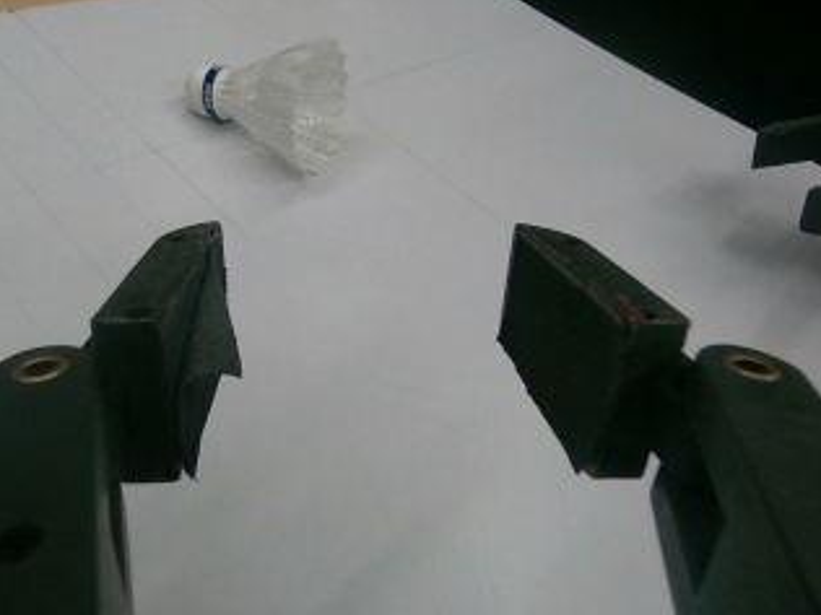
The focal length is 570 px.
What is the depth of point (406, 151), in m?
0.32
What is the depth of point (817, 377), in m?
0.27
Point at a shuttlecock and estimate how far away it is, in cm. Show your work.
Pixel: (279, 94)
Opposite edges: (261, 60), (285, 158)
Apparent size = √((285 − 261)² + (158 − 60)²) = 101 px
Actual size ≈ 4.6 cm
Depth = focal length × actual size ÷ apparent size = 570 × 4.6 ÷ 101 = 26.0 cm
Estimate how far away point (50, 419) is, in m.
0.07
